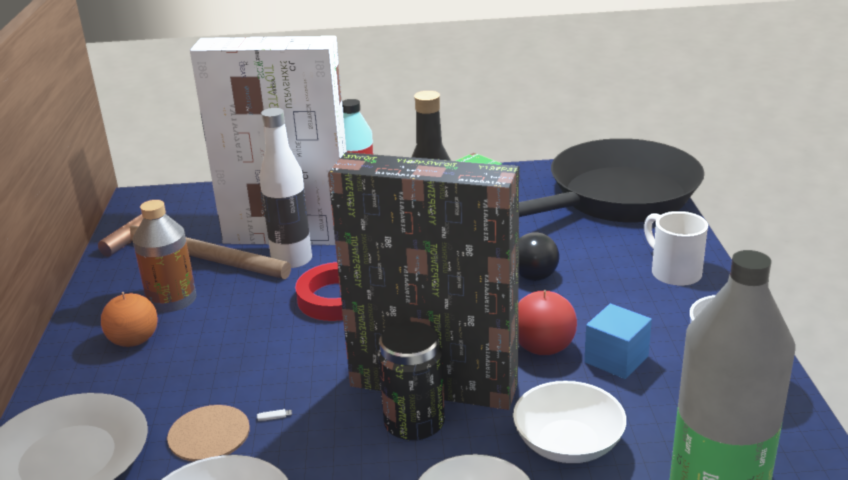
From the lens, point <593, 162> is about 5.3 feet away.
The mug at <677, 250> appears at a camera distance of 4.2 feet.
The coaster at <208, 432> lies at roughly 3.5 feet from the camera.
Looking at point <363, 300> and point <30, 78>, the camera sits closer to point <363, 300>.
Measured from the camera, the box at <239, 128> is 4.5 feet away.
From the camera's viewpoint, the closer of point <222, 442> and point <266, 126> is point <222, 442>.
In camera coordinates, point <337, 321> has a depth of 4.1 feet.
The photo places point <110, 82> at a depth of 16.0 feet.
